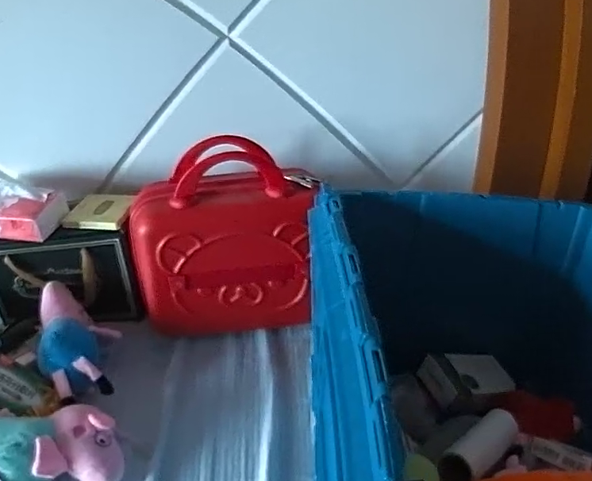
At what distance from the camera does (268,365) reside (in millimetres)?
717

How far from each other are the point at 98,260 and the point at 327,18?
544 mm

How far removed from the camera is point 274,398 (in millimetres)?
663

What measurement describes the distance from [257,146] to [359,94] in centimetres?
23.1

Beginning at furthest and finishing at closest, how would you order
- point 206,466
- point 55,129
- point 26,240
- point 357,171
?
point 357,171 > point 55,129 > point 26,240 > point 206,466

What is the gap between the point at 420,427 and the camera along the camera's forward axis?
519mm

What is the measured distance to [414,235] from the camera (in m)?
0.580

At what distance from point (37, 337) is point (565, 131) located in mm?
951

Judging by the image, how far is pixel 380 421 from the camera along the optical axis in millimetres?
272

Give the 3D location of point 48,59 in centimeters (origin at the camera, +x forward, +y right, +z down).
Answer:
(68.7, -37.6, -31.5)

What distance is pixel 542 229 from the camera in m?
0.584

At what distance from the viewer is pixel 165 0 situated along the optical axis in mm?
687

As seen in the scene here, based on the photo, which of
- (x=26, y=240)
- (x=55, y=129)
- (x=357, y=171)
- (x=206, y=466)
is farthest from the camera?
(x=357, y=171)

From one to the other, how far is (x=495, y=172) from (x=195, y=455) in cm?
67.2

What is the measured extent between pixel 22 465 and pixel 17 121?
0.565 metres

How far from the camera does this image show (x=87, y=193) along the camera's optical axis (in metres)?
0.821

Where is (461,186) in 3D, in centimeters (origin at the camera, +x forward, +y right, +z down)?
(95.2, 33.6, -11.8)

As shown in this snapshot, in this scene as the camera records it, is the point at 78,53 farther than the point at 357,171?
No

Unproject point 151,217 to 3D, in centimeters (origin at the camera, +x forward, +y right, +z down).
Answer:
(65.4, -19.7, -3.5)

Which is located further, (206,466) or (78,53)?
(78,53)

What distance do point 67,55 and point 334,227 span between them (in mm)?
538

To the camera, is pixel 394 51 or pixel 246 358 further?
pixel 394 51

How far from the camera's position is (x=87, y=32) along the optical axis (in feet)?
2.239
